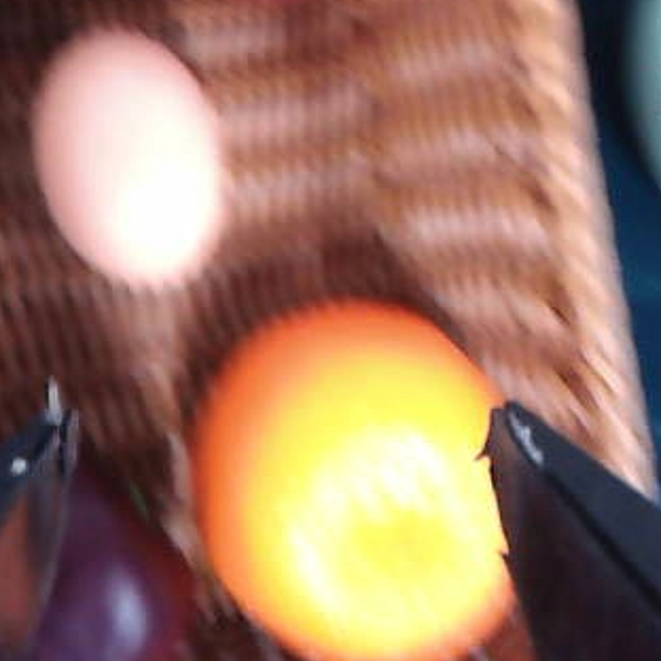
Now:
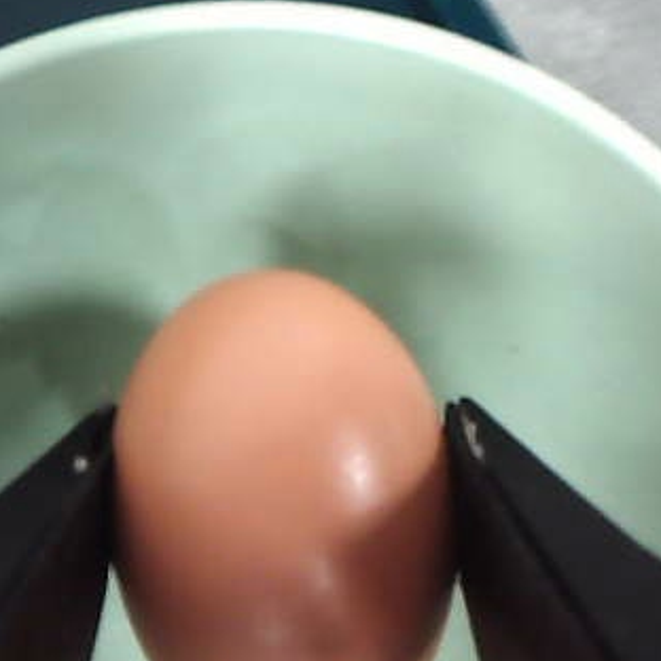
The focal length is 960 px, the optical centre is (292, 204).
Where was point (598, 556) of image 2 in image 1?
on the gripper
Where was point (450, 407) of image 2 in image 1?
on the gripper
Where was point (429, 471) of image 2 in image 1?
moved
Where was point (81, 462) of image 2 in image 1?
on the gripper
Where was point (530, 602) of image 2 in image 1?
on the gripper
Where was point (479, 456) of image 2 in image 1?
on the gripper
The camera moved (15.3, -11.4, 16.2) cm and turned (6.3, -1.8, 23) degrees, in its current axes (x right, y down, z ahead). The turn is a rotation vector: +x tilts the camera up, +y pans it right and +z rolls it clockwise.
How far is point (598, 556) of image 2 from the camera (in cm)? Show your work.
In image 1: it moves with the camera, so can't triangulate
Estimated depth ~ 8.8 cm
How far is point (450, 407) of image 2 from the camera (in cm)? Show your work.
In image 1: it moves with the camera, so can't triangulate
Estimated depth ~ 12.4 cm
